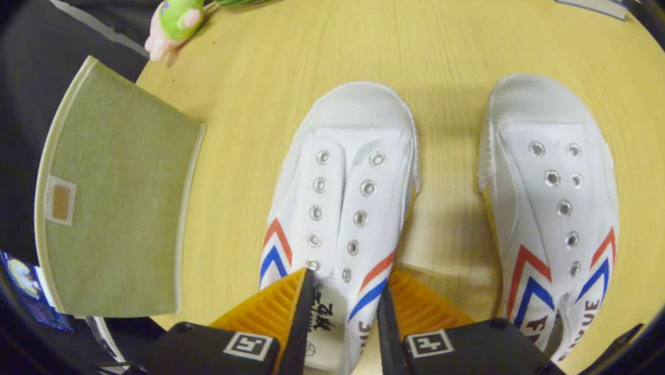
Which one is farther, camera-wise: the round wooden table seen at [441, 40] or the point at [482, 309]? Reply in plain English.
Out of the round wooden table seen at [441, 40] and the point at [482, 309], the one further from the camera is the round wooden table seen at [441, 40].

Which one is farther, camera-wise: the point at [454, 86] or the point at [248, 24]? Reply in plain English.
Out of the point at [454, 86] and the point at [248, 24], the one further from the camera is the point at [248, 24].

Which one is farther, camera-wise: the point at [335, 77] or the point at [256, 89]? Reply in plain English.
Out of the point at [335, 77] and the point at [256, 89], the one further from the camera is the point at [256, 89].

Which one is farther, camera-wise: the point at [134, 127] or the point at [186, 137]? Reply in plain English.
Out of the point at [134, 127] and the point at [186, 137], the one further from the camera is the point at [186, 137].

